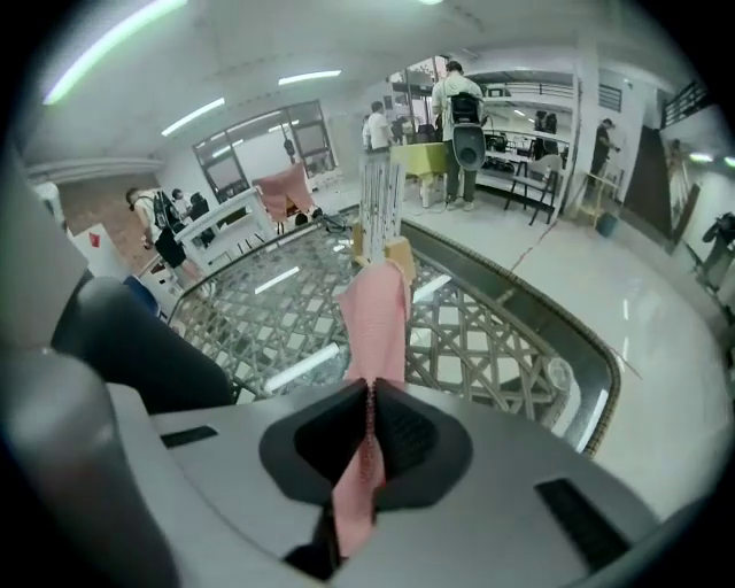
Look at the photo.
cloth visible?

Yep

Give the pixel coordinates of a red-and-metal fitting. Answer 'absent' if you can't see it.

absent

Tell me how far into the scene point column 331, row 343 sits, measured from the camera. Measure in cm. Digits only.

19.5

